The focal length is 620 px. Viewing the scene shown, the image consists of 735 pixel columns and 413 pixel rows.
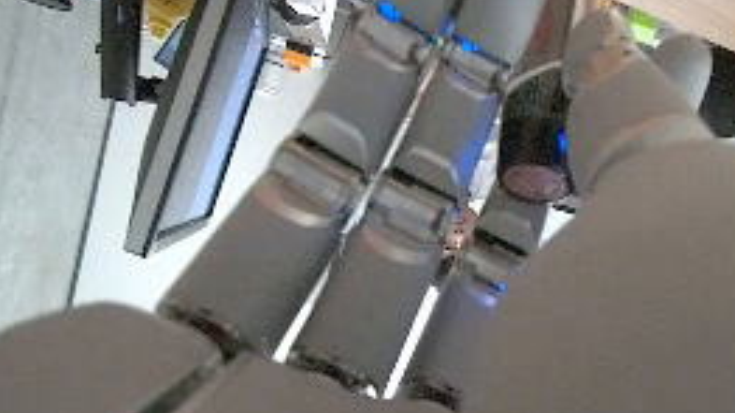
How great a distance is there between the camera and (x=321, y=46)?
1.973m

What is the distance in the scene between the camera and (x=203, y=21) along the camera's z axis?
2.554 ft

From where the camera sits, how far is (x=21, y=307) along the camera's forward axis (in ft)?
6.355

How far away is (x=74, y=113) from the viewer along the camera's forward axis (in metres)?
1.997

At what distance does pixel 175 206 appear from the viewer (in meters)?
0.840

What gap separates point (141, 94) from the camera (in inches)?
41.28
